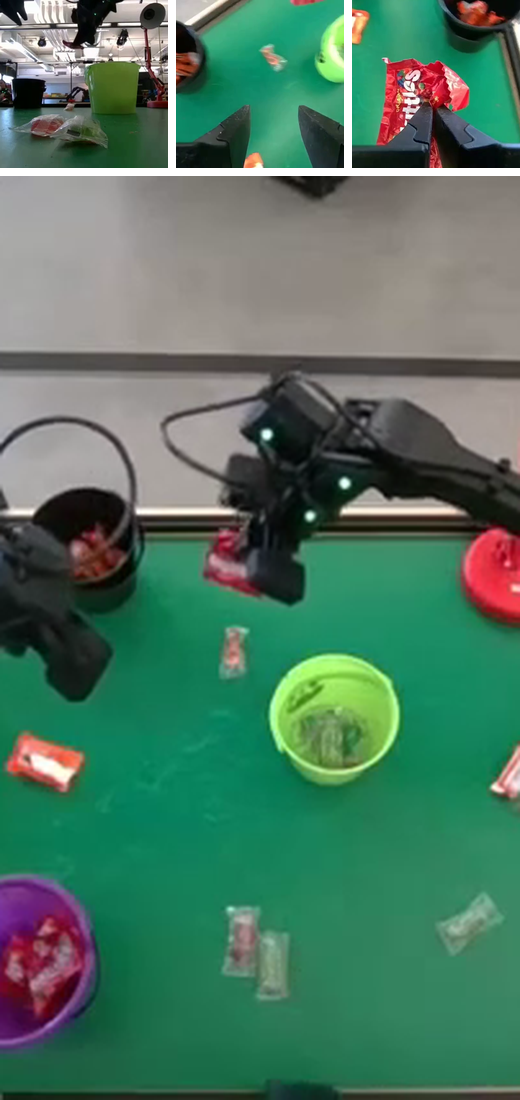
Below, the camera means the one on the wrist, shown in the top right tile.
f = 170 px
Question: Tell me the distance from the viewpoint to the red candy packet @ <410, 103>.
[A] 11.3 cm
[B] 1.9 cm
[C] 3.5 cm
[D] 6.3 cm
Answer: [A] 11.3 cm

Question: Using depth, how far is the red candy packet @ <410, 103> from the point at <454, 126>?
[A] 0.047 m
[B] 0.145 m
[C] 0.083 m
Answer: [A] 0.047 m

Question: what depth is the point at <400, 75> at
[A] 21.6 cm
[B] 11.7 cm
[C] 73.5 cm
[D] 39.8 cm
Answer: [B] 11.7 cm

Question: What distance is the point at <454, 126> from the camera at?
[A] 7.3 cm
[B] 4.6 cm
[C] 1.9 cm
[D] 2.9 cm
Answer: [A] 7.3 cm

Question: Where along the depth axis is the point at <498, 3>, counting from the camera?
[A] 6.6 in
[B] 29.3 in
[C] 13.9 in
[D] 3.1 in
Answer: [C] 13.9 in

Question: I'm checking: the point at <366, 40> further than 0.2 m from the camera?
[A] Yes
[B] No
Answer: [A] Yes

